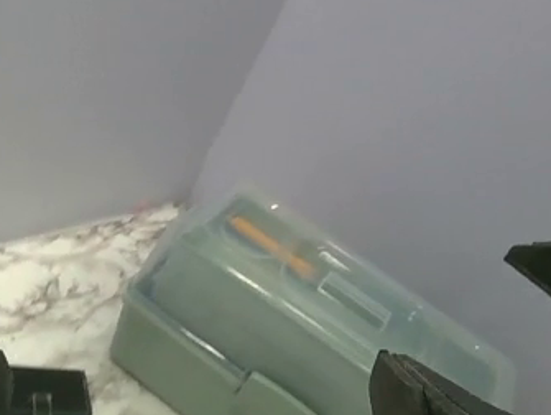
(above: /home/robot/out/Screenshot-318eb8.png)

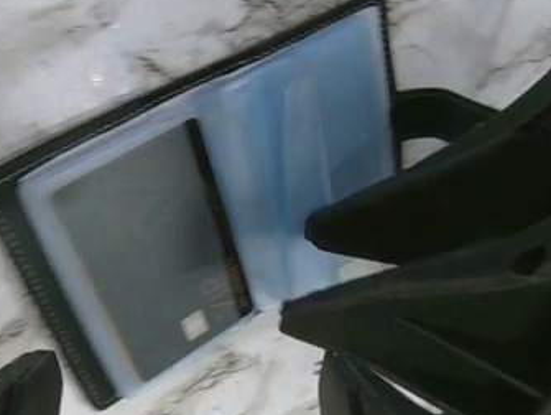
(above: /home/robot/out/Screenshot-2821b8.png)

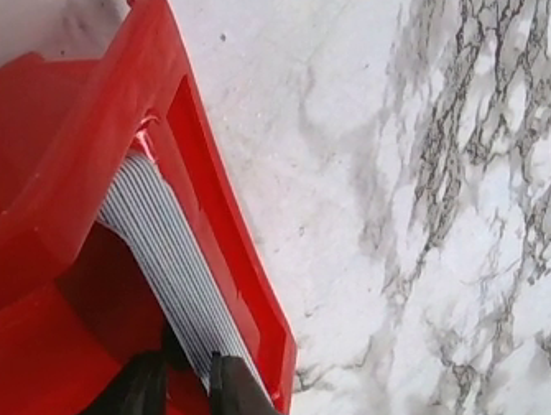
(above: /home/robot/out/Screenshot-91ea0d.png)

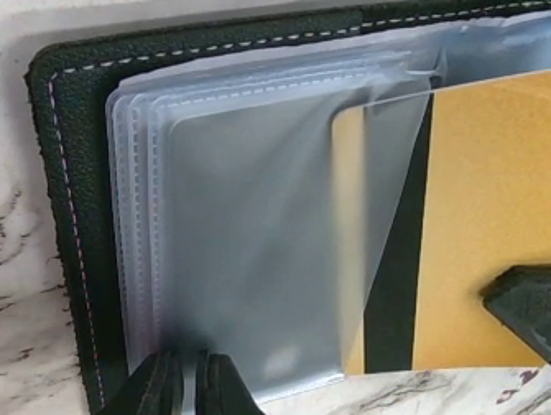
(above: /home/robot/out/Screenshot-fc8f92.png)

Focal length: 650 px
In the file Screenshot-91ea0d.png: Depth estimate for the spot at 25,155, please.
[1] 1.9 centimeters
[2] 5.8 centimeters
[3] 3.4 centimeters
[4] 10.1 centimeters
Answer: 4
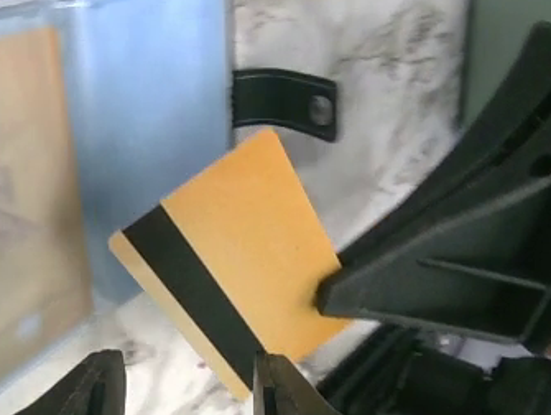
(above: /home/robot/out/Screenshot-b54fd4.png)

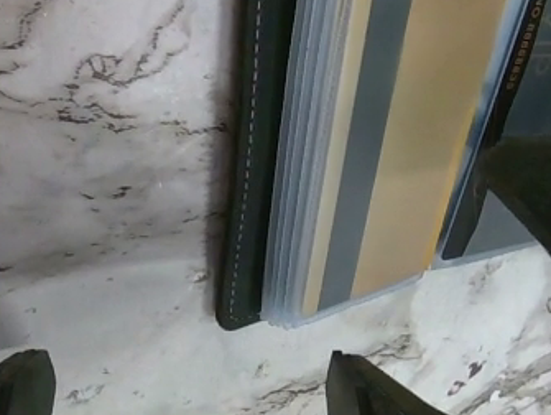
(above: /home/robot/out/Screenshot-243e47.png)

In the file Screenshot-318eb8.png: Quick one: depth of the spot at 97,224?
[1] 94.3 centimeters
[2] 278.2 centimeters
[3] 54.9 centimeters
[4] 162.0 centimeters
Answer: 1
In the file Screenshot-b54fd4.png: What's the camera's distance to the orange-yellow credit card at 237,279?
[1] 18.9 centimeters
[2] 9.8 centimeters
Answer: 1
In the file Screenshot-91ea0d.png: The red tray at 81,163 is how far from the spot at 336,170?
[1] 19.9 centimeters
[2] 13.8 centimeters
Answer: 2
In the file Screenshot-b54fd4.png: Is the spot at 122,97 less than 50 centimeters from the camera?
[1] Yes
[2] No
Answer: 1
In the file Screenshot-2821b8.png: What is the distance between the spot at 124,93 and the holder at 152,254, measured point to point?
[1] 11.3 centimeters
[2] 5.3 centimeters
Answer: 2
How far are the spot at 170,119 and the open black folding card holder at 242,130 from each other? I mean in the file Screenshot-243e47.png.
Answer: 1.8 centimeters
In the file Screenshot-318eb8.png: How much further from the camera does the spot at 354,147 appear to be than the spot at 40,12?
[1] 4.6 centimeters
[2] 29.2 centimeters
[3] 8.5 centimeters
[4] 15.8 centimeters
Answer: 2
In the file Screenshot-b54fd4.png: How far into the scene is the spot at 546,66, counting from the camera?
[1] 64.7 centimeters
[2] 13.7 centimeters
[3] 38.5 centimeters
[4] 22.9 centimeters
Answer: 4
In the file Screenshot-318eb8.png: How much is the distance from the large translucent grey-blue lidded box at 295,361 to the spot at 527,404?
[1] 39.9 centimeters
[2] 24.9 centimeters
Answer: 1
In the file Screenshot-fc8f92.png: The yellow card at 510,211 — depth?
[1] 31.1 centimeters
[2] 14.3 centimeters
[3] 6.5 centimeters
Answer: 2
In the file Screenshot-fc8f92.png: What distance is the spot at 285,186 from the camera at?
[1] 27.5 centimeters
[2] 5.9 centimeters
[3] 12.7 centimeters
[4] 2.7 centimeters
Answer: 3
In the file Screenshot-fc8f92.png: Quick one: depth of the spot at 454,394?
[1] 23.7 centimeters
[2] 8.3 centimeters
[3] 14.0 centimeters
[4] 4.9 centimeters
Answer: 1
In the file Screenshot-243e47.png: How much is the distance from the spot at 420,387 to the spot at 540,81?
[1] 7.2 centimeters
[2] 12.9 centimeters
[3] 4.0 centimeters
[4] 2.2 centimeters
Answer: 2
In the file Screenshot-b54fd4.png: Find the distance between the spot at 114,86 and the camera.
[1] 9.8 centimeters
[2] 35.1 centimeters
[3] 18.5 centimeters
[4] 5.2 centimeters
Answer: 3
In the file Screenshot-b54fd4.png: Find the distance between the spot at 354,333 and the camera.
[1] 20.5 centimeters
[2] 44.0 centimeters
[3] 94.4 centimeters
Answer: 2
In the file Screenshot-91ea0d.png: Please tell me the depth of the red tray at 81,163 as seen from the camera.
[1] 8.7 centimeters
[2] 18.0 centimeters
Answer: 1
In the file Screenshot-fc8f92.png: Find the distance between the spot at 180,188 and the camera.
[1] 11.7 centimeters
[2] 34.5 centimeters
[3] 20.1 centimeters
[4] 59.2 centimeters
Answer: 1
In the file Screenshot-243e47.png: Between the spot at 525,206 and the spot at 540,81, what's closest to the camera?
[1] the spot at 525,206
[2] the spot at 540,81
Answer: 1
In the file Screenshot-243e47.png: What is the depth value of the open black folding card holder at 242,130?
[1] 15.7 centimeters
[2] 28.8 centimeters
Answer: 1
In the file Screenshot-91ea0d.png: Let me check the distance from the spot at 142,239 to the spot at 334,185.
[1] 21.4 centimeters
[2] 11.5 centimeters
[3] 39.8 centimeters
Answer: 2
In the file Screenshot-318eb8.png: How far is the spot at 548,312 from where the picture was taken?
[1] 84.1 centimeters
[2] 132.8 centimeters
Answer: 1
